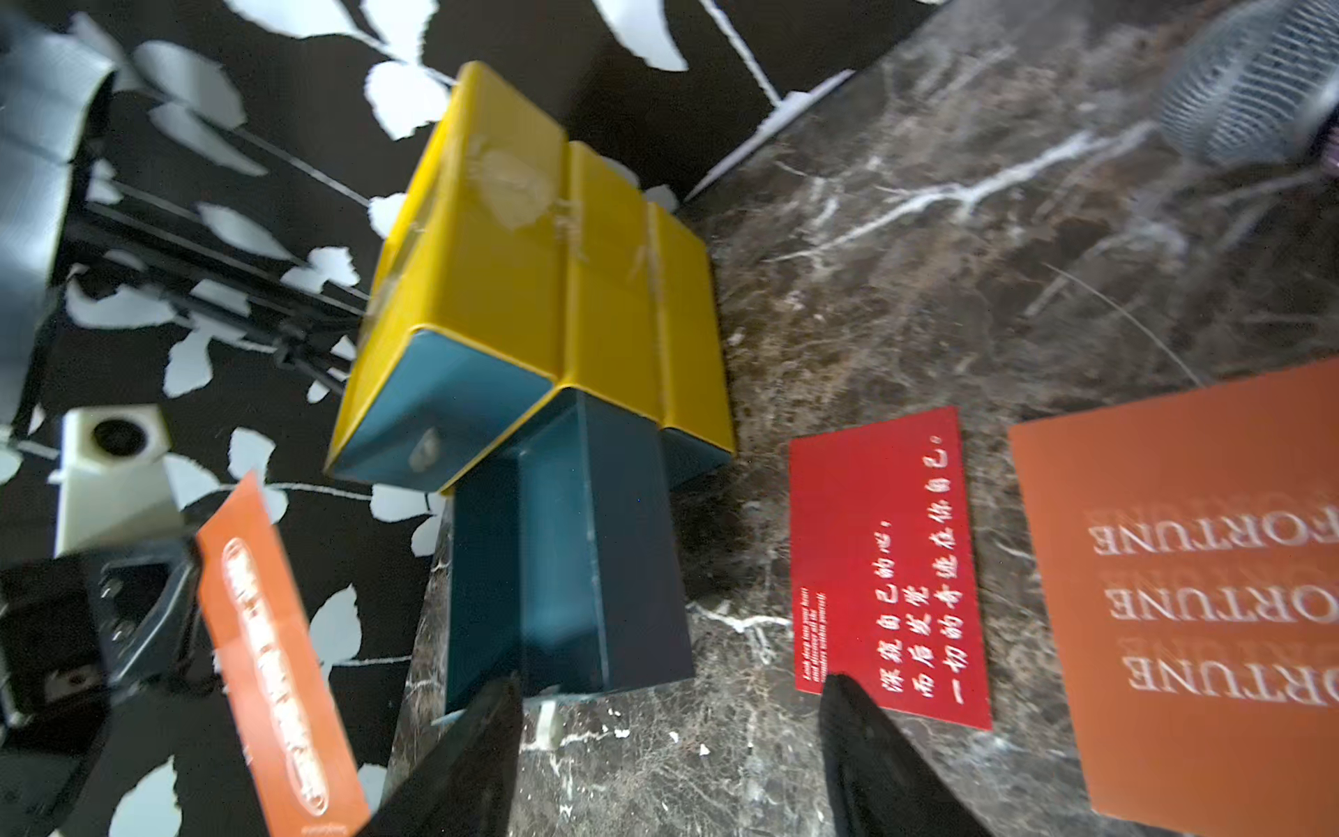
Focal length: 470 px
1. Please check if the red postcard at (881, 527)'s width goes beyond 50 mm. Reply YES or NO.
YES
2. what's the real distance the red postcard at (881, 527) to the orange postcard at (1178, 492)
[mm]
113
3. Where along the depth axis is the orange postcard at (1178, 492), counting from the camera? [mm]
178
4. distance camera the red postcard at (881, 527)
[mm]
257
